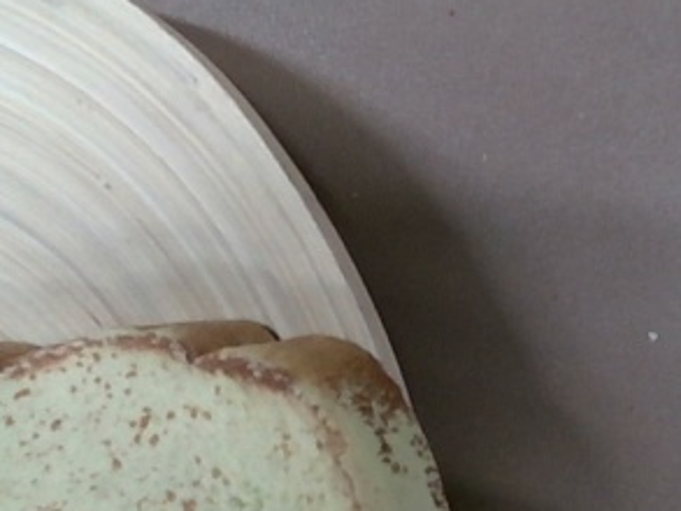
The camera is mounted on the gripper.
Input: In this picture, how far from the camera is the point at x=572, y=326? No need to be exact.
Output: 19 centimeters
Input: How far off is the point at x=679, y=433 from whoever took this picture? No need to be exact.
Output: 18 centimeters
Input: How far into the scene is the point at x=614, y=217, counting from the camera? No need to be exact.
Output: 19 centimeters
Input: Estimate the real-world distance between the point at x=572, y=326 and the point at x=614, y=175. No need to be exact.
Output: 3 centimeters
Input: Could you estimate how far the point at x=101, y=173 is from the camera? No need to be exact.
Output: 20 centimeters
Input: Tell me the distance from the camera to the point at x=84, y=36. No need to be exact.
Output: 18 centimeters
